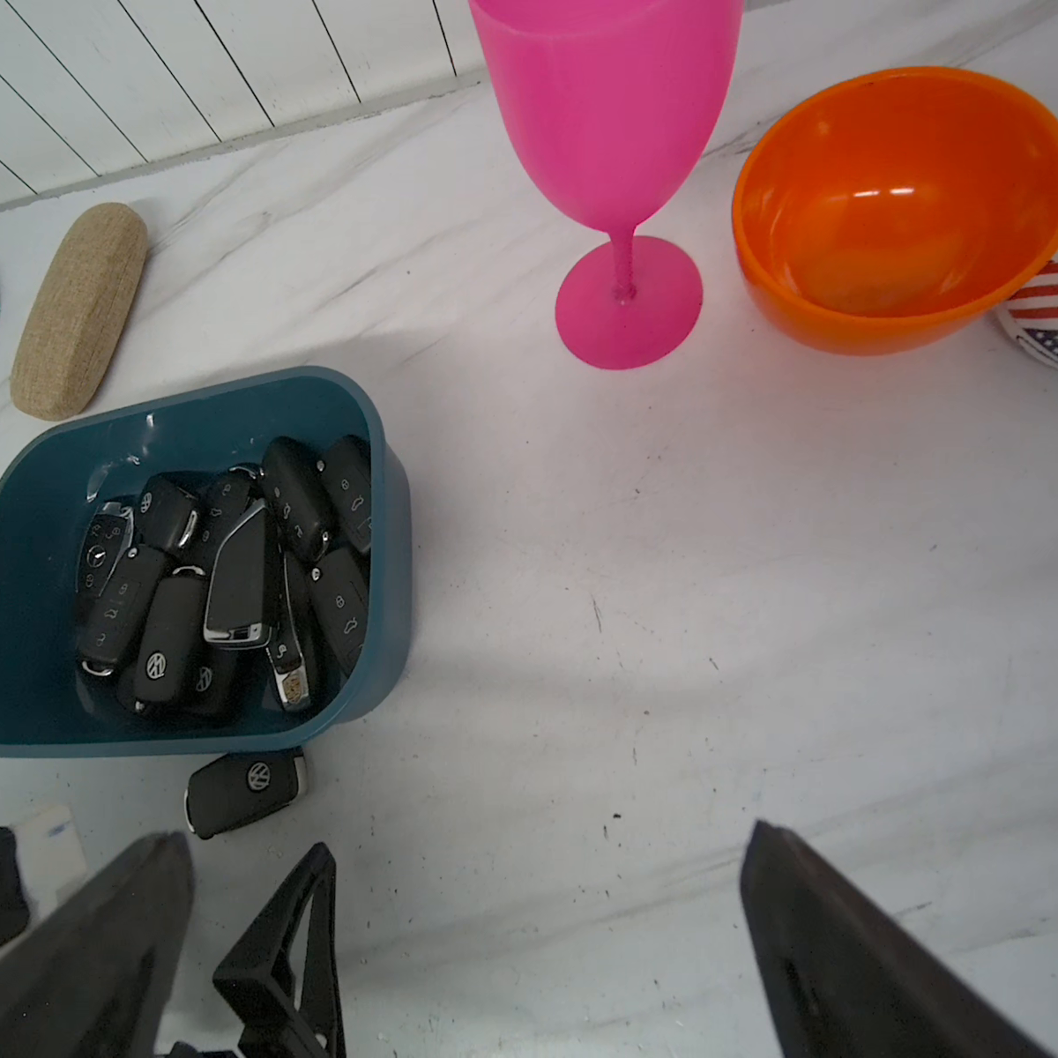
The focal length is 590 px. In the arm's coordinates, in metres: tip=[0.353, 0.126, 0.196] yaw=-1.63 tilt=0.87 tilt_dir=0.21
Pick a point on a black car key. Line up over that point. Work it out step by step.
Black car key: at (346, 465)
Going straight down, the gripper lands at: (595, 810)
Offset right in the picture ≈ -0.115 m
Offset up in the picture ≈ 0.155 m
Picture right, in the arm's axes = (cos(yaw), sin(yaw)) = (cos(-1.63), sin(-1.63)) = (-0.059, -0.998)
Picture up, in the arm's axes = (-sin(yaw), cos(yaw)) = (0.998, -0.059)
Move = offset right × picture right + offset up × picture up = -0.115 × (-0.059, -0.998) + 0.155 × (0.998, -0.059) = (0.161, 0.106) m
Target = tip + move = (0.353, 0.126) + (0.161, 0.106) = (0.514, 0.232) m
Distance to move = √(0.161² + 0.106²) = 0.193 m
Already lined up (within 0.02 m)? 0.193 ≥ 0.02, so no
